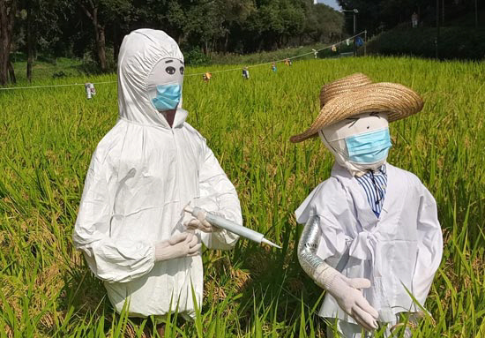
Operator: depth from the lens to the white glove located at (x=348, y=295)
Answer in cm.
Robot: About 215 cm.
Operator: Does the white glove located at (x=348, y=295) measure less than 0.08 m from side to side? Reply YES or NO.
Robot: NO
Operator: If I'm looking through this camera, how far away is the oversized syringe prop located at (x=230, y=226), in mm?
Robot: It's about 2232 mm away.
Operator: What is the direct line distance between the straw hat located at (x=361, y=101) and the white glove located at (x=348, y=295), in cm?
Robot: That's roughly 58 cm.
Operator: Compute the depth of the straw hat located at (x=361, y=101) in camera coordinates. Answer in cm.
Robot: The camera is 226 cm from the straw hat located at (x=361, y=101).
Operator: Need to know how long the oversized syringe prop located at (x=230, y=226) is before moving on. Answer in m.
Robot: Maybe 0.31 m.
